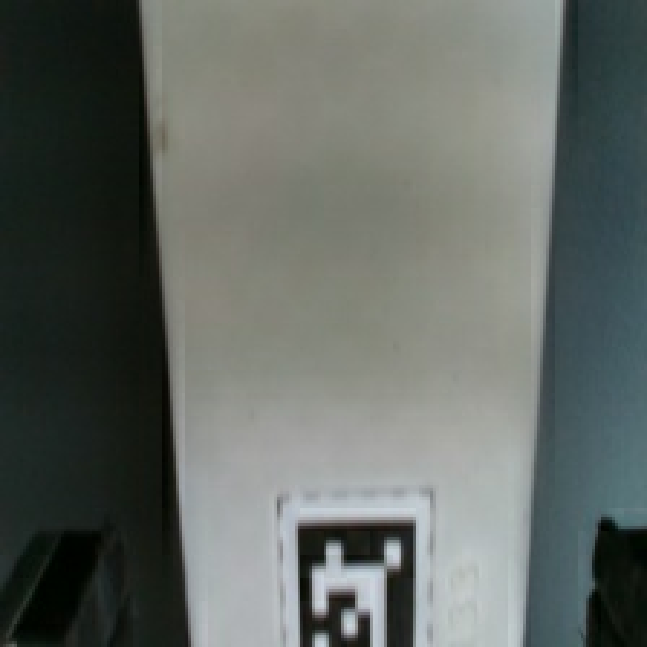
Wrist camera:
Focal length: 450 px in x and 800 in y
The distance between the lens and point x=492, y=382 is seven centimetres.
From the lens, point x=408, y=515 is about seven centimetres away.
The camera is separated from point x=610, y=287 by ten centimetres.
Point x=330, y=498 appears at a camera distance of seven centimetres.
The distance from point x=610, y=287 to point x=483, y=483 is five centimetres.
